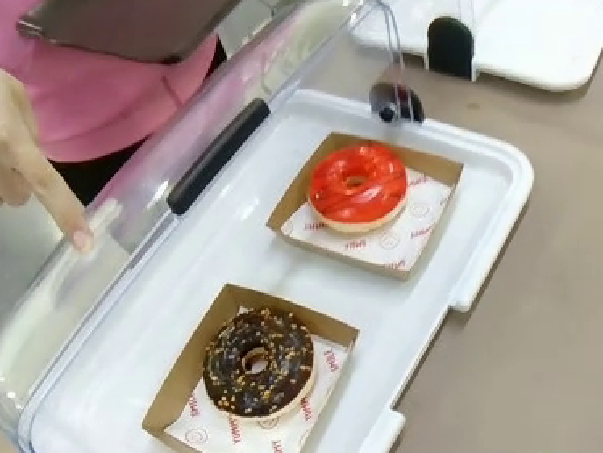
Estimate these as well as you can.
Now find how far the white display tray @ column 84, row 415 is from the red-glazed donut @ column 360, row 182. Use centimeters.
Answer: 33.0 centimeters
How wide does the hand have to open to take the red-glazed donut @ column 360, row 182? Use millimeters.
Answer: 89 millimeters
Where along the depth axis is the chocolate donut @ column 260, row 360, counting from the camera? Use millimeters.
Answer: 460 millimeters
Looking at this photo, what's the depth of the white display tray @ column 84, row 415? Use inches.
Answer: 19.1 inches
